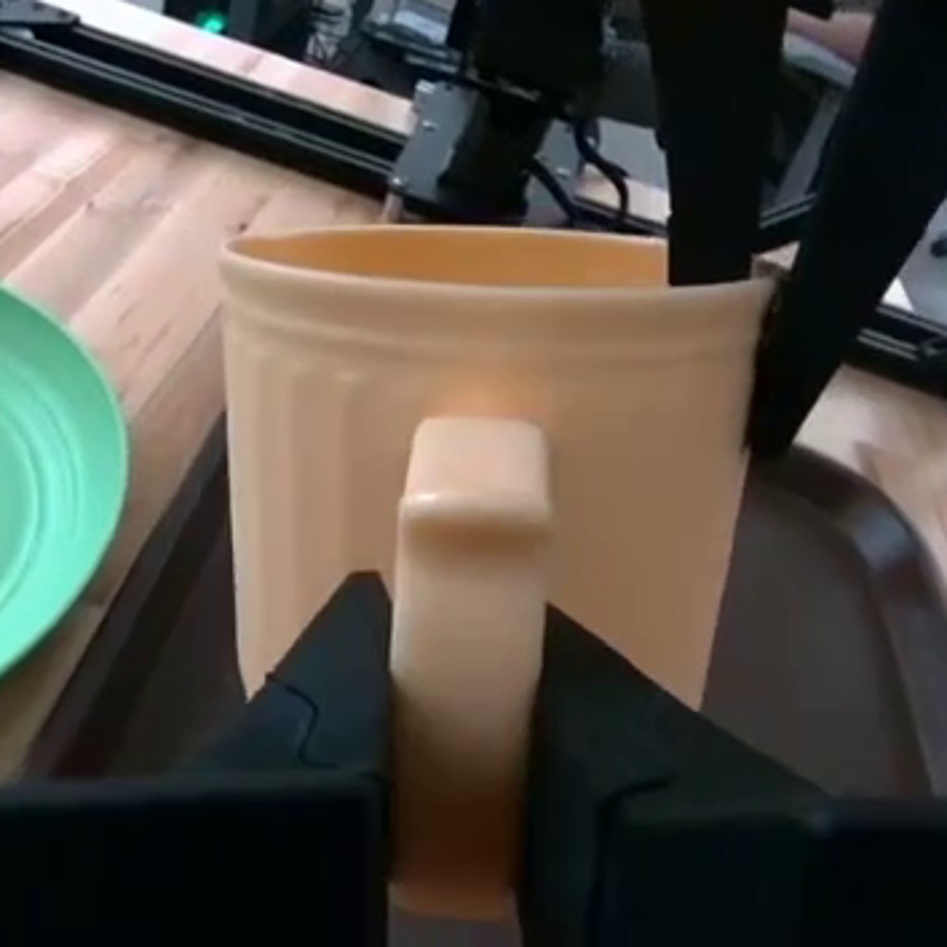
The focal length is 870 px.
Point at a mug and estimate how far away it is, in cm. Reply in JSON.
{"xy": [493, 493], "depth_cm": 8.1}
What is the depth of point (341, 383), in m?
0.110
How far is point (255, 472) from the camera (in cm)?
12.5
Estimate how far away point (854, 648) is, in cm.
41.1
